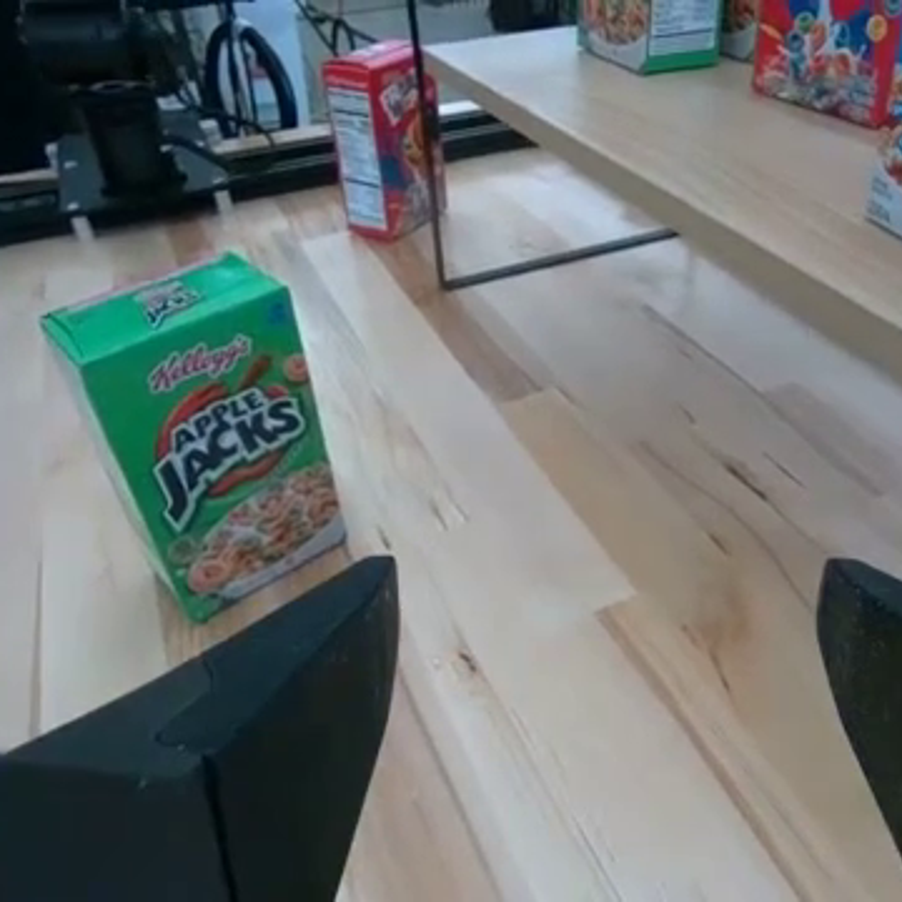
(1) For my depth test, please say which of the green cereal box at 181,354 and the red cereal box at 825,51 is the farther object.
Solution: The red cereal box
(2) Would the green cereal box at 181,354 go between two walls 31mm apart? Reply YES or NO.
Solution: NO
